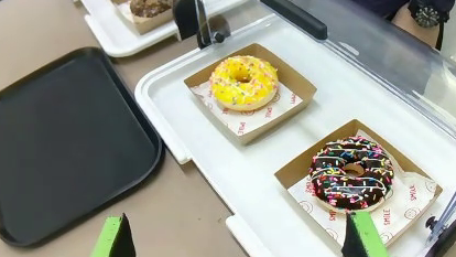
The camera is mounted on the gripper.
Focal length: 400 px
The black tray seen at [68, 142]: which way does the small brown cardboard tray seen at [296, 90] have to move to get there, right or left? left
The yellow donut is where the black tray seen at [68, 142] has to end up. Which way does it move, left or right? right
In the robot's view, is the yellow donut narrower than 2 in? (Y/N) N.
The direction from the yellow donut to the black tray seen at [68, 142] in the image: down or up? down
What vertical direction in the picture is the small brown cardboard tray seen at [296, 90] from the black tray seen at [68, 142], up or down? up
